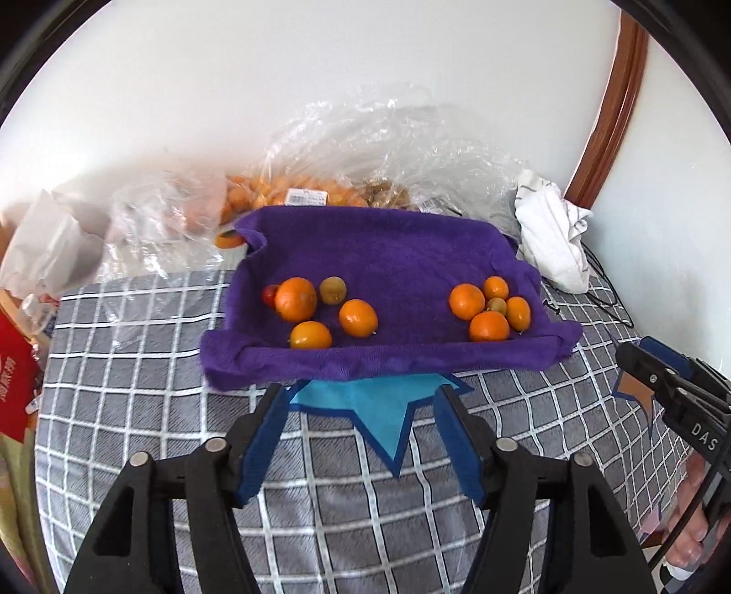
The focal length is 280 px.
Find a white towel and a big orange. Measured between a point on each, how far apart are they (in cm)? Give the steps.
White towel: at (552, 223), depth ≈ 34.2 cm
Big orange: at (359, 320), depth ≈ 24.3 cm
Offset in the image plane ≈ 33.0 cm
Depth offset = 34.2 - 24.3 = 9.9 cm
Total distance = √(offset in the image plane² + depth offset²) = √(33.0² + 9.9²) = 34.5 cm
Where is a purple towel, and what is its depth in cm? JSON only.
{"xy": [397, 261], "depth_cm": 33.3}
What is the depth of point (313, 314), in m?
0.25
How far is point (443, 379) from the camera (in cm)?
24.9
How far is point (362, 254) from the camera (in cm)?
33.1
